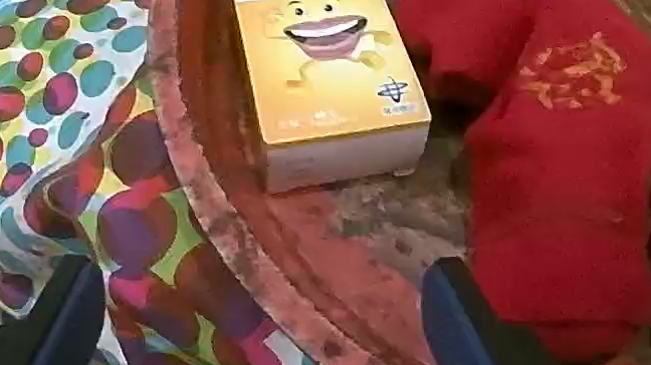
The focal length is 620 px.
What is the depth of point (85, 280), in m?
0.104
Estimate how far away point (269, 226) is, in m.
0.188
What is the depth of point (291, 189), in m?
0.195
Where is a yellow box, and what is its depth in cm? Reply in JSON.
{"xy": [341, 105], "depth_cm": 17.8}
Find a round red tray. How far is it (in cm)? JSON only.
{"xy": [335, 259], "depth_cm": 18.0}
